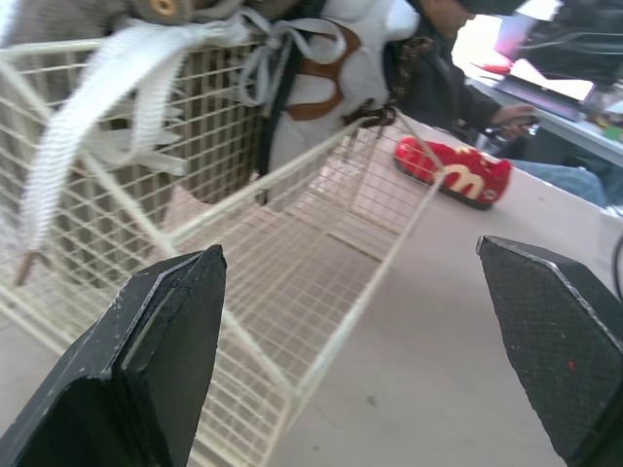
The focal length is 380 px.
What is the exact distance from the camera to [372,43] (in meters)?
0.25

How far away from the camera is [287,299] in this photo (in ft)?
1.04

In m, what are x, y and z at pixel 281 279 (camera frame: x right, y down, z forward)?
(-0.028, 0.043, 0.334)

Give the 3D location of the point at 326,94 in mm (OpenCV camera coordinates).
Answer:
(8, -94, 266)

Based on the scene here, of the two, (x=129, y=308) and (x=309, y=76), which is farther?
(x=309, y=76)

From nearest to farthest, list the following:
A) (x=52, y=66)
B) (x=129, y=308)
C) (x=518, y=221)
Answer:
(x=129, y=308) → (x=52, y=66) → (x=518, y=221)

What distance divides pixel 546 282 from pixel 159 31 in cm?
18.8

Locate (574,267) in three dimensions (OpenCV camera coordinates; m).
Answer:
(0.049, 0.007, 0.071)

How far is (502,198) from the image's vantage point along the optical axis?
0.58m

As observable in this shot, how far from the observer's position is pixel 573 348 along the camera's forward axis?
6.5 cm

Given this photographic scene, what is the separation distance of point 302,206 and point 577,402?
1.246ft

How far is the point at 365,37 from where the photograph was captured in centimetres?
25.0

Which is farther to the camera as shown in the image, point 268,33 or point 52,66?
point 268,33

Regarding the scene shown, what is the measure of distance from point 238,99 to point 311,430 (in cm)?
22.2

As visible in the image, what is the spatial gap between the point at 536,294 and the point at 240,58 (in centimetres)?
23.4

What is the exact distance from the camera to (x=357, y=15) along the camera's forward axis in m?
0.24

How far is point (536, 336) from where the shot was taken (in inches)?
3.00

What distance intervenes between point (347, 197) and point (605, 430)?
378 millimetres

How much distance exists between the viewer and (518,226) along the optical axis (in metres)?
0.52

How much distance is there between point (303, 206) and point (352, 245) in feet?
0.26

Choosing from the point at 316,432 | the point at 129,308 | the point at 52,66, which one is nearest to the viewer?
the point at 129,308

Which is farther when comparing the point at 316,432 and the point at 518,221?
the point at 518,221

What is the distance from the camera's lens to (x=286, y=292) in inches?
12.68
